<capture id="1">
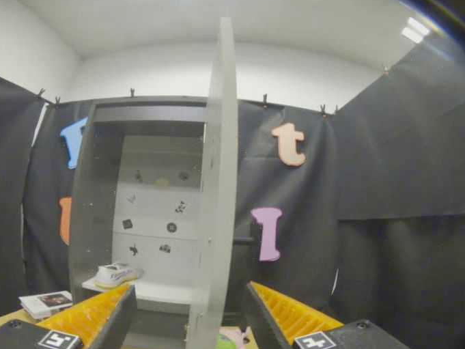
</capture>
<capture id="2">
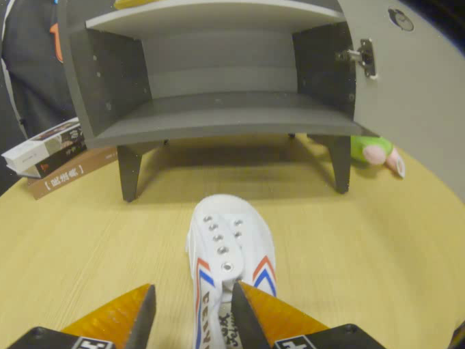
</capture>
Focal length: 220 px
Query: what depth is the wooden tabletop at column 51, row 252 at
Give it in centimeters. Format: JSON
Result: {"answer_cm": 20.8}
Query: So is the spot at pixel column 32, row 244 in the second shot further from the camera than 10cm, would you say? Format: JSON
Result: {"answer": true}
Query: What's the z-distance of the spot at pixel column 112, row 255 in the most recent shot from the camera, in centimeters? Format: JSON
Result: {"answer_cm": 21.7}
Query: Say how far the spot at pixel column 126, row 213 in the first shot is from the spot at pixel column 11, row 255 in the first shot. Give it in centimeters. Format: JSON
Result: {"answer_cm": 80.9}
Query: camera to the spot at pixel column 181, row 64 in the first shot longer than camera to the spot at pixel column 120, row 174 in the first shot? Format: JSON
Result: {"answer": true}
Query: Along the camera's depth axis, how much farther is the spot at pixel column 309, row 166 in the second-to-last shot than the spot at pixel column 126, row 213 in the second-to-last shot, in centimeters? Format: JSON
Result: {"answer_cm": 32.3}
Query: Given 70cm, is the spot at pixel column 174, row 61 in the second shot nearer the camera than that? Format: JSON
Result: {"answer": true}
